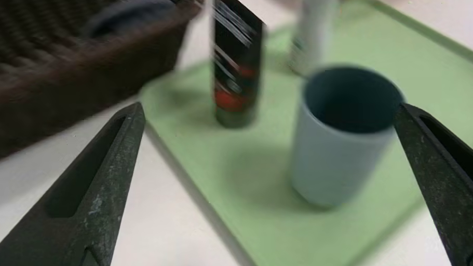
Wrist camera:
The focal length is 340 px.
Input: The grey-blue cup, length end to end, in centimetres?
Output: It's 11.8 cm long.
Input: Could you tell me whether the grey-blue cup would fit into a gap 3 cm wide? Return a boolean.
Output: False
